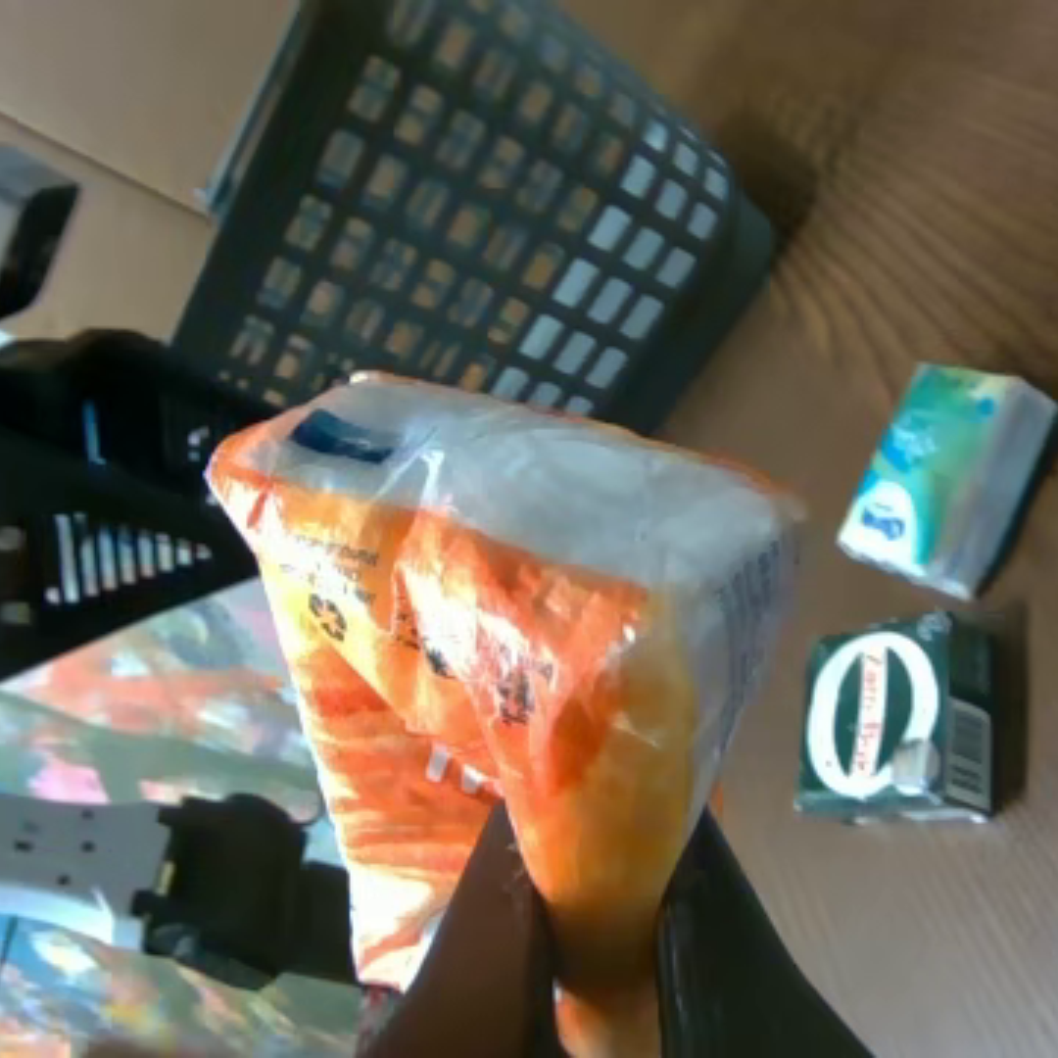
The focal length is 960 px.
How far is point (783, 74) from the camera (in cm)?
63.8
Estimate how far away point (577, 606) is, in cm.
7.2
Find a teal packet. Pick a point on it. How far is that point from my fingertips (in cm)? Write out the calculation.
Where the fingertips would meet: pixel (571, 874), depth ≈ 9.5 cm
Teal packet: pixel (965, 442), depth ≈ 31.6 cm
Ahead = object depth - fingertip depth = 31.6 - 9.5 = 22.1 cm
Right of the fingertips ≈ 13.0 cm
Down from the fingertips ≈ -6.2 cm
Straight-line distance = sqrt(ahead^2 + right^2 + down^2) = sqrt(22.1^2 + 13.0^2 + (-6.2)^2) = 26.4 cm
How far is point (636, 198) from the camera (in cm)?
49.9
